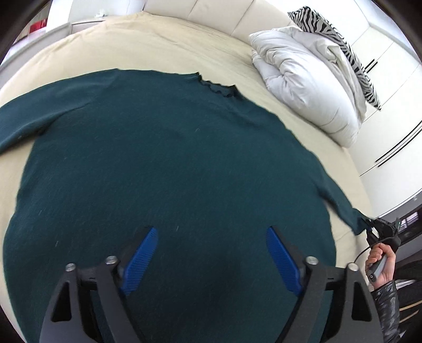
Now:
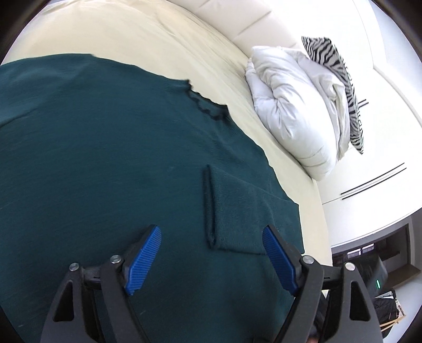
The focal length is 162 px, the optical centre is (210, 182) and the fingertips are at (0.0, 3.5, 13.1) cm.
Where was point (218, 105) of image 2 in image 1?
[228, 86]
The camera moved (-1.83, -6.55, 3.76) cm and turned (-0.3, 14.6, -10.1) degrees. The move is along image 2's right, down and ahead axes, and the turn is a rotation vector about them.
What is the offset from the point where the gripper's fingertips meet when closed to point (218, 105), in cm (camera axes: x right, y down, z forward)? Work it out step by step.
Match in image 1: (228, 86)
Lens distortion: too large to triangulate
Estimated depth ≈ 26.5 cm
Right of the camera ≈ 1.4 cm
Down from the camera ≈ -13.7 cm
From the fingertips = (right, down, depth) - fingertips = (1.4, -13.7, 26.5) - (0.0, 3.5, 13.1) = (1.4, -17.2, 13.4) cm
Is that point where the fingertips would close? no
